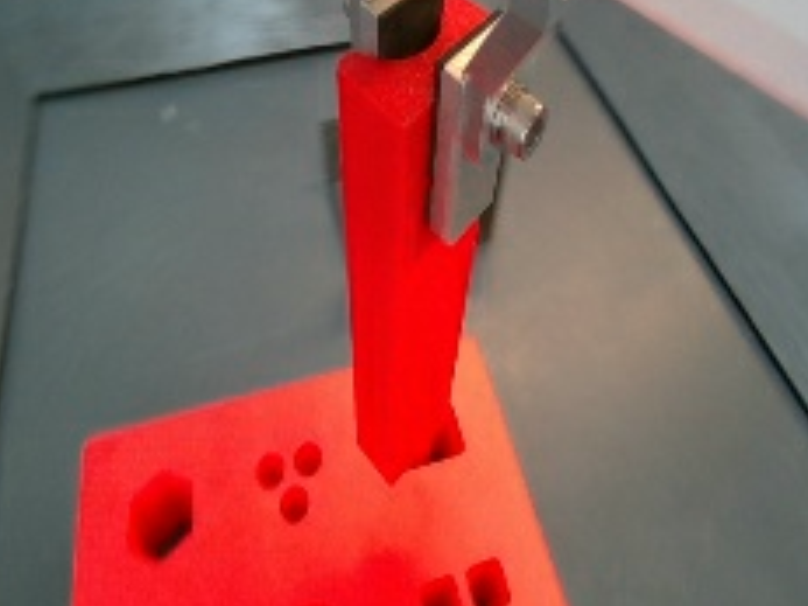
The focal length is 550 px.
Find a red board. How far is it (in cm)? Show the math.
Pixel: (218, 544)
Edges: (78, 537), (540, 537)
Apparent size = 540 - 78 = 462 px
True size: about 23.2 cm
Depth = focal length * true size / apparent size = 550 * 23.2 / 462 = 27.6 cm
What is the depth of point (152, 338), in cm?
38.9
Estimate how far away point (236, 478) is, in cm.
29.0
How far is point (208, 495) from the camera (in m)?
0.284
